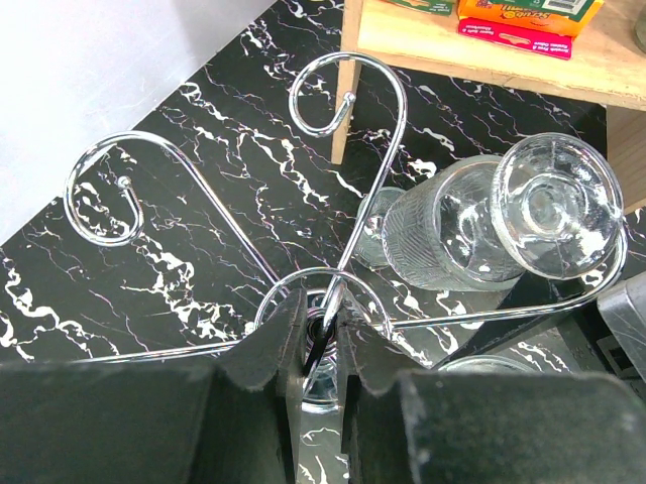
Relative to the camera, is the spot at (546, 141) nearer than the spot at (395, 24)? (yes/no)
Yes.
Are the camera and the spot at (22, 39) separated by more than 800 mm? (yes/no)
No.
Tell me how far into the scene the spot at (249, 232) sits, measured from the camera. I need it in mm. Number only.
514
